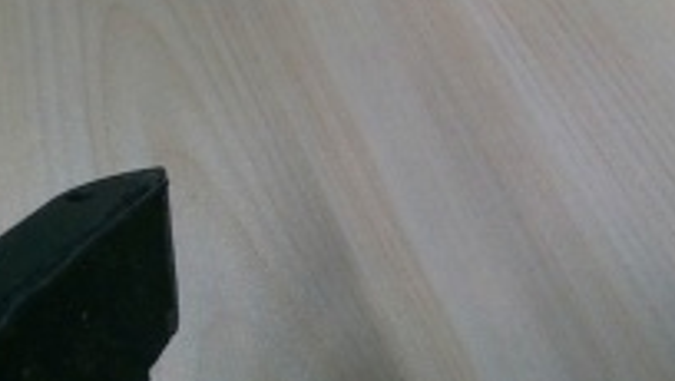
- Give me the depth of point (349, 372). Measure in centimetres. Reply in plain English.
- Close to 13.0 cm.
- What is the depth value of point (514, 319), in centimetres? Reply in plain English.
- About 12.7 cm.
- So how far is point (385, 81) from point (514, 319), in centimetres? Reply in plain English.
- Around 5.8 cm, point to point.
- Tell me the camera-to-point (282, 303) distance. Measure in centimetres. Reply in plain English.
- Somewhere near 13.8 cm.
